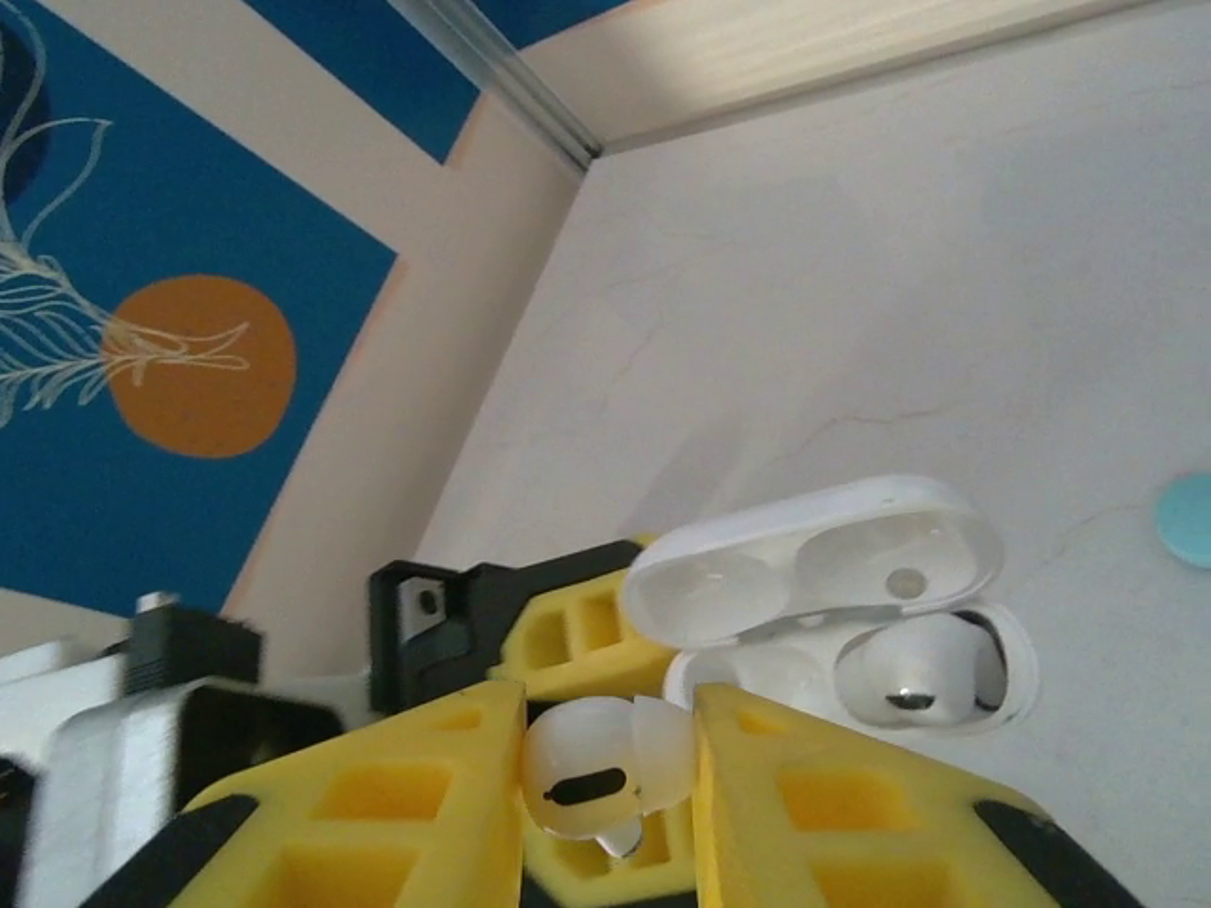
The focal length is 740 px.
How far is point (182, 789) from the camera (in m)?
0.101
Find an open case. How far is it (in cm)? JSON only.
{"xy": [833, 606], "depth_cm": 11.3}
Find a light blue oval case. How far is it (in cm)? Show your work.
Location: (1189, 517)
Edges: (1182, 477), (1182, 560)
Size in pixels = 560 − 477 = 83 px
Physical size ≈ 3.7 cm
Distance from the camera = focal length × physical size / size in pixels = 740 × 3.7 / 83 = 33.0 cm
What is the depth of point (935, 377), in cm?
45.5
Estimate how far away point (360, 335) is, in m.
0.743
